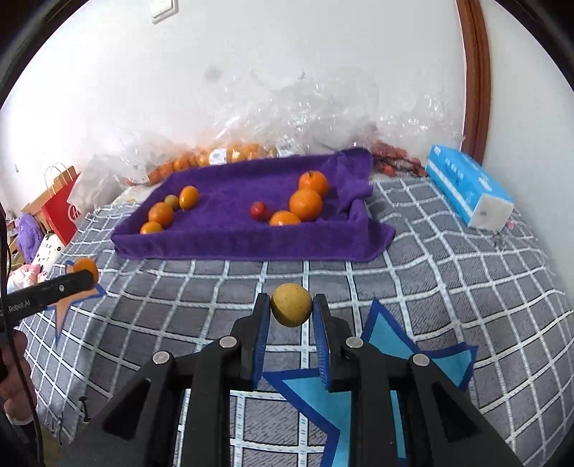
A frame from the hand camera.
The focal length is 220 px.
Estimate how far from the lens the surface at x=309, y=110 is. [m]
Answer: It's roughly 0.370 metres from the lens.
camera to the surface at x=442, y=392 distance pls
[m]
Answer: The camera is 0.047 metres from the surface at x=442, y=392.
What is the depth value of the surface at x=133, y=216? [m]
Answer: Around 0.278 metres.
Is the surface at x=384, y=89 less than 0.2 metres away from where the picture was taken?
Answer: No.
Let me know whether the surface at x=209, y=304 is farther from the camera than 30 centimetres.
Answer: No.
